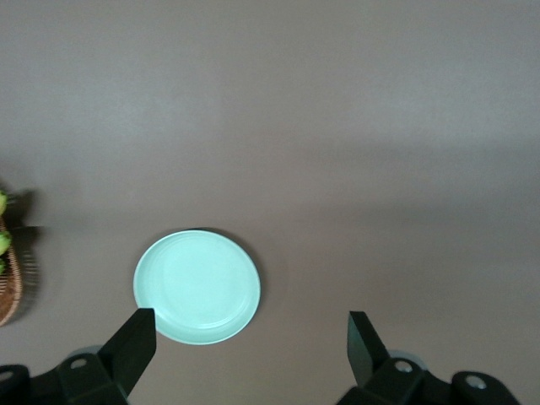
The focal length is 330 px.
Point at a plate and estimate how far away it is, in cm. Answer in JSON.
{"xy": [197, 278], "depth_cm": 53.6}
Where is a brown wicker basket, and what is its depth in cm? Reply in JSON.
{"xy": [12, 278], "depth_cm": 50.9}
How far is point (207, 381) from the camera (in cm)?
58.9
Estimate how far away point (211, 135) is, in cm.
48.9
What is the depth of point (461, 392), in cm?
9.2
